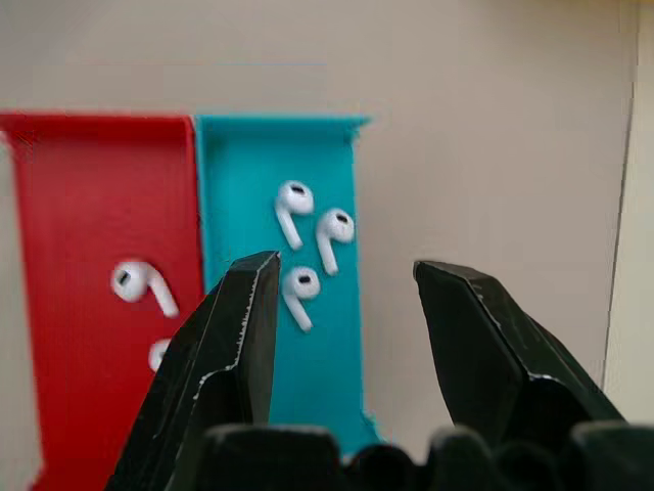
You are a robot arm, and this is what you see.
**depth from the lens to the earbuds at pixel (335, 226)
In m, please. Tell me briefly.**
Estimated at 0.185 m.

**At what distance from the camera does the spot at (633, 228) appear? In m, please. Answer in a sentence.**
That's 0.241 m.

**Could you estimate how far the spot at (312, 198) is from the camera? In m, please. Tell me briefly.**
Depth: 0.182 m.

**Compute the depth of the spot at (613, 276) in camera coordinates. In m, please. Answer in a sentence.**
It's roughly 0.238 m from the lens.

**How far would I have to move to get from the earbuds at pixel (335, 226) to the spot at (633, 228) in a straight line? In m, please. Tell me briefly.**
~0.193 m

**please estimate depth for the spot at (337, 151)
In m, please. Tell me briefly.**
0.186 m from the camera.

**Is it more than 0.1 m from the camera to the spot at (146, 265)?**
Yes.

